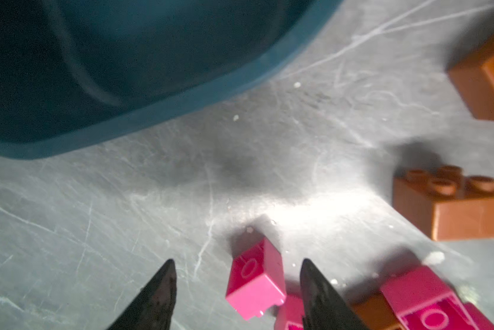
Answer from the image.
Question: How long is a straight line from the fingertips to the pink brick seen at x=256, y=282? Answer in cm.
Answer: 2.3

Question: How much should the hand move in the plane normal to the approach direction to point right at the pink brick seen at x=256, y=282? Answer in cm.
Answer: right 0.8, down 2.1

